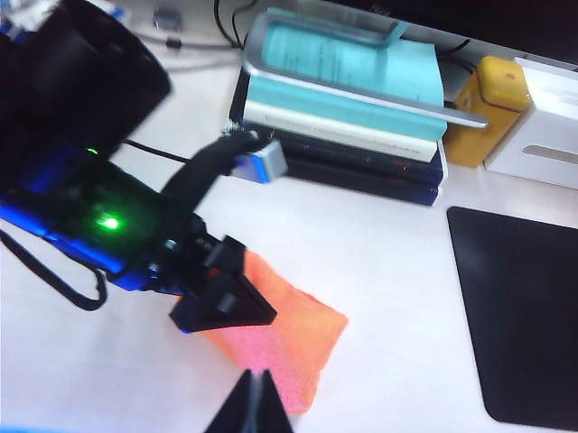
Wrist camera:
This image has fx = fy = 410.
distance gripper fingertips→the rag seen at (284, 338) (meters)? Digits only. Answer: 0.308
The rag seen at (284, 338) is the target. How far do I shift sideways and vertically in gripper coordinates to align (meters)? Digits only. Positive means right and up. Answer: -0.004, -0.224
